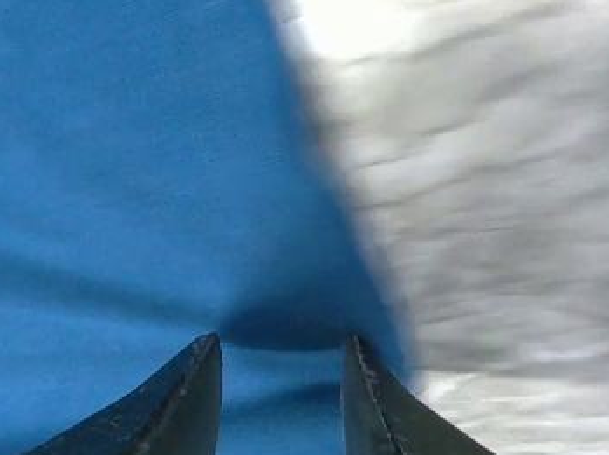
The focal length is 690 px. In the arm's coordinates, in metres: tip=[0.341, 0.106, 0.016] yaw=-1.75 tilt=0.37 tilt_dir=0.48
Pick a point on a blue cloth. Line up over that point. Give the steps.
Blue cloth: at (28, 168)
Where the gripper would land: (286, 338)
Gap right in the picture: about -0.055 m
Gap up in the picture: about 0.036 m
Picture right, in the arm's axes = (cos(yaw), sin(yaw)) = (cos(-1.75), sin(-1.75)) = (-0.178, -0.984)
Picture up, in the arm's axes = (-sin(yaw), cos(yaw)) = (0.984, -0.178)
Move = gap right * picture right + gap up * picture up = -0.055 * (-0.178, -0.984) + 0.036 * (0.984, -0.178) = (0.045, 0.048) m
Goal = tip + move = (0.341, 0.106) + (0.045, 0.048) = (0.386, 0.154) m
Distance to move = sqrt(0.045^2 + 0.048^2) = 0.066 m
Lined up before the move (within 0.02 m)? 0.066 >= 0.02, so no
